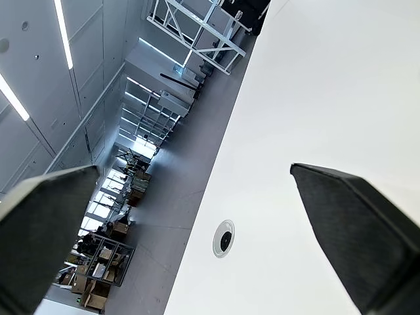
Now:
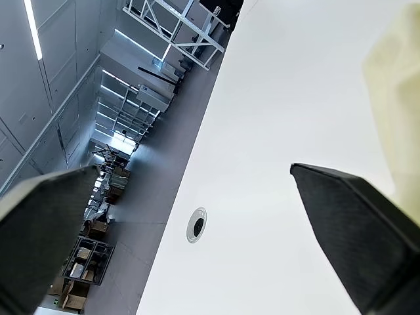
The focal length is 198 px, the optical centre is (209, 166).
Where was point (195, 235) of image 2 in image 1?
[223, 249]
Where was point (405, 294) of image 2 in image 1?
on the gripper
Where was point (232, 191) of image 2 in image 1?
[266, 206]
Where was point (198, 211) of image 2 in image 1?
[225, 224]
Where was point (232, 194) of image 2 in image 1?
[266, 209]
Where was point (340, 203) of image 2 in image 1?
on the gripper
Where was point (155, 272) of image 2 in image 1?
[178, 284]
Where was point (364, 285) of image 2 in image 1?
on the gripper
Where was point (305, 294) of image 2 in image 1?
out of view
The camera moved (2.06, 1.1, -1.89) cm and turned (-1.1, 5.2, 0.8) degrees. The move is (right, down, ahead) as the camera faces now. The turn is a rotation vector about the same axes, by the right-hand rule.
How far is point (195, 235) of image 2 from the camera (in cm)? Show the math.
Same point in image 1: (223, 249)
Lens distortion: small
With the camera's turn undone = (223, 249) rotated by (1.1, -5.2, -0.8) degrees = (206, 244)
Parallax in x = 206 - 195 = 11 px
Pixels from centre = 206 - 209 = -3 px
Depth = (focal length * move right - pixels from centre * move ahead) / parallax = (198 * 2.06 - (-3) * (-1.89)) / 11 = (407.88 - 5.67) / 11 = 402.21 / 11 = 36.6 cm
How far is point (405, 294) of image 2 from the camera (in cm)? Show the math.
Same point in image 1: it moves with the camera, so can't triangulate
Depth ≈ 4.3 cm
